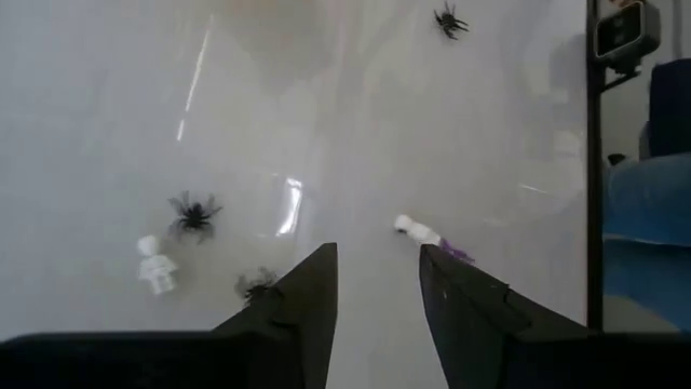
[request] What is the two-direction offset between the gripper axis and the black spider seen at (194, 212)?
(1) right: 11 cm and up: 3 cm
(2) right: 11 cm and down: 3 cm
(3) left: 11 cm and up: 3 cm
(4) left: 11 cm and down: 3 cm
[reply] 4
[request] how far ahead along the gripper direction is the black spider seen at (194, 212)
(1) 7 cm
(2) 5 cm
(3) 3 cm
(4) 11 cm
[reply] 4
